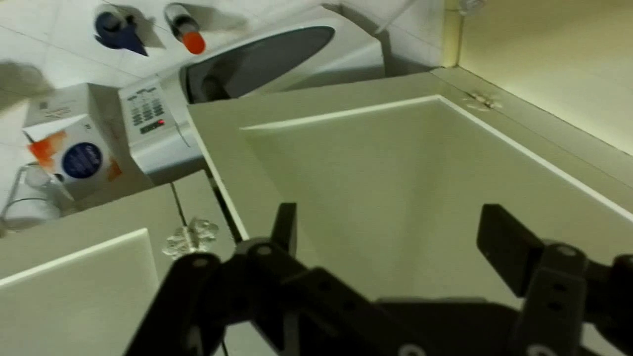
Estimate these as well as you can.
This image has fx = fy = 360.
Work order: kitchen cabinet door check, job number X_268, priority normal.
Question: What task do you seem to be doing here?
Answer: Opening or closing a cabinet door

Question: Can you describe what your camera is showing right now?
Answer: A dark gripper is in front of pale panelled cabinet doors with metal hinges, with a white microwave, a box and a few small containers by a white tiled wall beyond.

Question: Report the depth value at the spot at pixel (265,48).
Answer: Looks like 0.72 m.

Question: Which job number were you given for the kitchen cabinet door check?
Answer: The job number is X_268.

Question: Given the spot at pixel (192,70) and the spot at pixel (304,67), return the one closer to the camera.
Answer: It's the spot at pixel (304,67).

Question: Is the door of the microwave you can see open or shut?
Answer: The microwave door is shut.

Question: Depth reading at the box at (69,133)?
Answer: 0.59 m or so.

